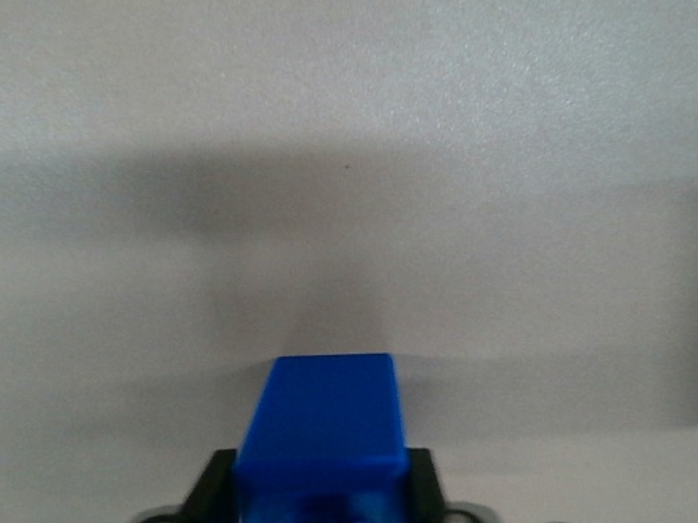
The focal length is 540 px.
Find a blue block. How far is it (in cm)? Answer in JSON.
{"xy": [321, 468], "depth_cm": 13.2}
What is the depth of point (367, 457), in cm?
13.5
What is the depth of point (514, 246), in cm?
19.0
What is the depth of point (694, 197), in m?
0.185
